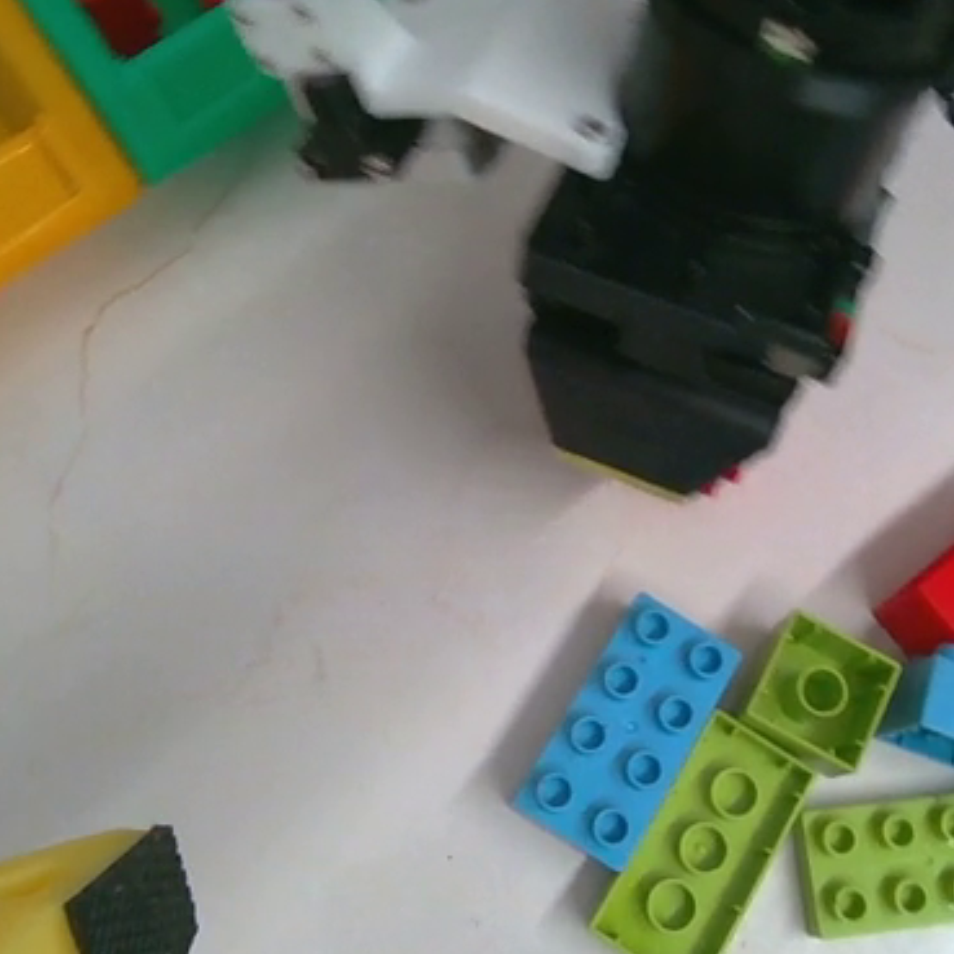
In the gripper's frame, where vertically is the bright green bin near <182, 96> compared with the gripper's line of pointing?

Up by 5.2 centimeters

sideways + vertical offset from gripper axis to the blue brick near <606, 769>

Right by 0.2 centimeters, down by 9.7 centimeters

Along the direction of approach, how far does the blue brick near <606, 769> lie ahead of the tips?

12.9 centimeters

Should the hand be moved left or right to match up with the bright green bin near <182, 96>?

Left

